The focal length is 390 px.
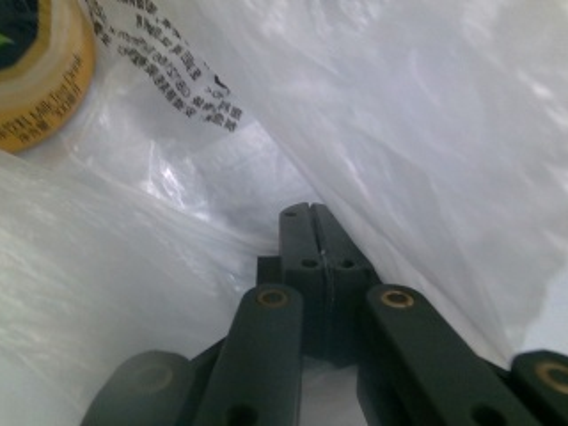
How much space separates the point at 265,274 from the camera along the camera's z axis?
0.283 ft

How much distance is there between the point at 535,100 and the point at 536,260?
71 mm

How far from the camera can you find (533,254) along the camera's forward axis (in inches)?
5.68

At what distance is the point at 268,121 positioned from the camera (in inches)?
5.35

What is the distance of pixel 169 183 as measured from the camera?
0.12 m

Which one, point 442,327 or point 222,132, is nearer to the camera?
point 442,327

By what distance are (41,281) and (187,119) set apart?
65 millimetres

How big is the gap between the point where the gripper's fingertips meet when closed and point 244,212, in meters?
0.02

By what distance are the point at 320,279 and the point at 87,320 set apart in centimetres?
6.7

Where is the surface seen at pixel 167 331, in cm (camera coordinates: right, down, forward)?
(-3.2, 3.2, 10.4)

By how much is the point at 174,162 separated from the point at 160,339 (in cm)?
5.6

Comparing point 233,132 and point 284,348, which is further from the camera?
point 233,132

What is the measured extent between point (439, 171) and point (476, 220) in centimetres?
2.4

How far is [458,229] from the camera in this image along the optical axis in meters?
0.15

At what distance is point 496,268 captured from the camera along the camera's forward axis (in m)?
0.14

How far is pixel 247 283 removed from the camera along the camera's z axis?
4.50 inches

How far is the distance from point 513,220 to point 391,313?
0.359 feet

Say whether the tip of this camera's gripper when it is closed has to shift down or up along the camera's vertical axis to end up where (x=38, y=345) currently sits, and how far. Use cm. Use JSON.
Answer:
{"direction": "down", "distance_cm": 2.7}

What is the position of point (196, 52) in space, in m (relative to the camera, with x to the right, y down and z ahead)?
(-0.029, -0.052, 0.125)

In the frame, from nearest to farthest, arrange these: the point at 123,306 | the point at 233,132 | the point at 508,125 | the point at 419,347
the point at 419,347 < the point at 123,306 < the point at 233,132 < the point at 508,125

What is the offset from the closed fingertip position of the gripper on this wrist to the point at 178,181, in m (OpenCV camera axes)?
(-0.041, -0.019, 0.011)

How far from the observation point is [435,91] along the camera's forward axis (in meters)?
0.16

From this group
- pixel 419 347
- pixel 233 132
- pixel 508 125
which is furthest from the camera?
pixel 508 125

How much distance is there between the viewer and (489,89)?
0.546ft

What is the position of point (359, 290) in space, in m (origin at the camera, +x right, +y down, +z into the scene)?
(0.016, 0.016, 0.081)

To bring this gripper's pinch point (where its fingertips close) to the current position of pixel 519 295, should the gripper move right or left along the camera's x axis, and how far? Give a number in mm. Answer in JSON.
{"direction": "right", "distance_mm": 77}
